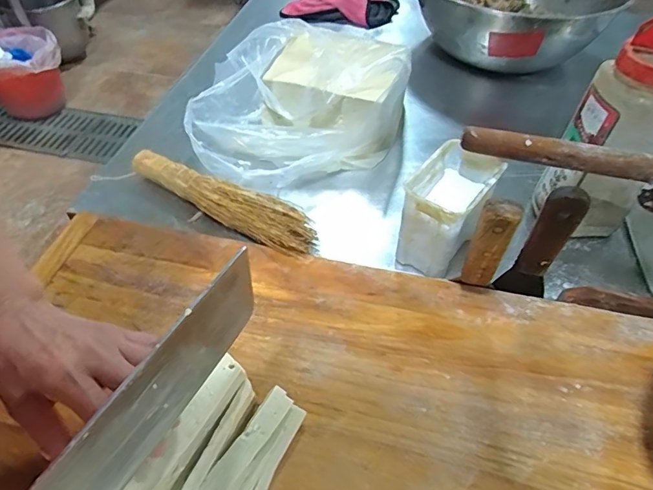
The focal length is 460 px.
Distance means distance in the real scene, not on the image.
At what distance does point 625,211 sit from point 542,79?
35.5 cm

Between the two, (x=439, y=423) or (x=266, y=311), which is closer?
(x=439, y=423)

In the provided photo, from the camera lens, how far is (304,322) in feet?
1.423

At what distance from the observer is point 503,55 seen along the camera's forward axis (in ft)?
2.322

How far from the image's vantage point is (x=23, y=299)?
31.6 cm

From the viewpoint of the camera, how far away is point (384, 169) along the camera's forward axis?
62.5 cm

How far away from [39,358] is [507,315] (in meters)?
0.381

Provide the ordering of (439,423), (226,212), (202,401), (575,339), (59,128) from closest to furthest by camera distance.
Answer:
(202,401)
(439,423)
(575,339)
(226,212)
(59,128)

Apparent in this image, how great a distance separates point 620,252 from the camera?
1.638 feet

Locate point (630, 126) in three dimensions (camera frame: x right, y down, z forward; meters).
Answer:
(0.269, -0.105, 0.410)

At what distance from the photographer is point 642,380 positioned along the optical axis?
39.4cm

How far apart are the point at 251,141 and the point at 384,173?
7.11 inches

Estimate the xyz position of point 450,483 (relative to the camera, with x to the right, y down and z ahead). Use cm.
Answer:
(9.2, 17.7, 34.3)

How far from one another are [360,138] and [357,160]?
31 millimetres

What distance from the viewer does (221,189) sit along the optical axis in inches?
20.70

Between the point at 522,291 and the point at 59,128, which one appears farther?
the point at 59,128

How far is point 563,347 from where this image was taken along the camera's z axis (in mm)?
416

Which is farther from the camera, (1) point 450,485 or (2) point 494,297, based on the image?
(2) point 494,297

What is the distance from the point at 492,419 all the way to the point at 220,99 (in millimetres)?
533

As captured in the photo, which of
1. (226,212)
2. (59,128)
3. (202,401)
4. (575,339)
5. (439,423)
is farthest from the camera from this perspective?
(59,128)

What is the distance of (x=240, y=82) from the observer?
0.654 m

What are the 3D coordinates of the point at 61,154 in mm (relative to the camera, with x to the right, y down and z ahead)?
(-1136, -386, 1977)

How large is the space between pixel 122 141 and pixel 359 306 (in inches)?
79.40
